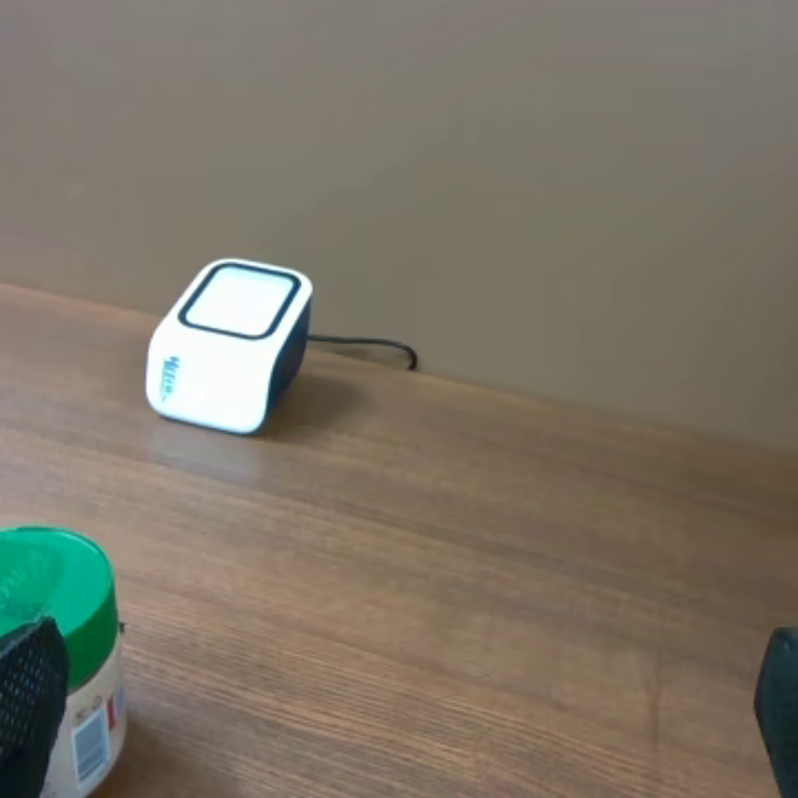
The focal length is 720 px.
(1) Distance between end-effector fingertips and the jar?
Solution: 19.4 centimeters
